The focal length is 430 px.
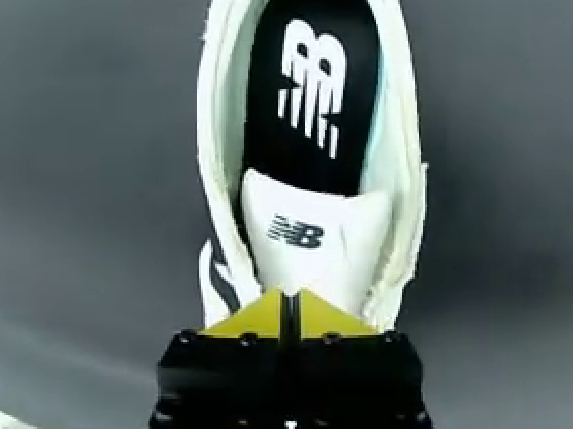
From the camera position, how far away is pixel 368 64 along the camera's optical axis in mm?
171

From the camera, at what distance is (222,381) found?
0.242ft

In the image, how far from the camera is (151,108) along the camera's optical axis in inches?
9.12

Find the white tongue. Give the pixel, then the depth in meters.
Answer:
[309, 232], 0.136 meters

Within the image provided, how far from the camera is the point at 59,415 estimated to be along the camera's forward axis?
32.1cm

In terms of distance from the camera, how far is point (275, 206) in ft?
0.461

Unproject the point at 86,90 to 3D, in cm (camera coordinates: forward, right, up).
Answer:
(23.0, -12.2, 7.1)

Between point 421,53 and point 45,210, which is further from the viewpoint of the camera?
point 45,210

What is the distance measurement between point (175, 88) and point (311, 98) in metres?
0.089

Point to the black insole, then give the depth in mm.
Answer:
(313, 86), 180 mm

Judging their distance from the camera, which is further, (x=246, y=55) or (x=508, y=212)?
(x=508, y=212)

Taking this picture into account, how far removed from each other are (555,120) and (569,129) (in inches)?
0.52

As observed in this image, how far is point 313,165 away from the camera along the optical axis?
0.193 meters

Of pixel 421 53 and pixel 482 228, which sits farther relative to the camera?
pixel 482 228

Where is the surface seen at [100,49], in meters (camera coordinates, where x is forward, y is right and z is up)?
(0.222, -0.112, 0.094)

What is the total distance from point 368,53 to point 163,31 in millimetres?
121

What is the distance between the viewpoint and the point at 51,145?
243 mm

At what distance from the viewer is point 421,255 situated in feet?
0.823

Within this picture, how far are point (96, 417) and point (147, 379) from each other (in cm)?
8.3
